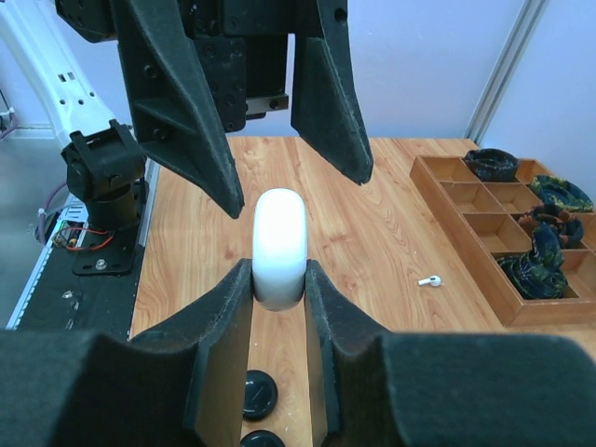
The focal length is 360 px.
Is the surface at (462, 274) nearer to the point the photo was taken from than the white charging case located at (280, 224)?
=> no
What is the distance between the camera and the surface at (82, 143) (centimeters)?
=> 40.6 centimeters
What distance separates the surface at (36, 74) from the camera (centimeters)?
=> 39.2 centimeters
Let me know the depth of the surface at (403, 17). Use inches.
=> 27.4 inches
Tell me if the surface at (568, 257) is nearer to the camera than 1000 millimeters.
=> yes
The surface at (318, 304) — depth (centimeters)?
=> 9.7 centimeters
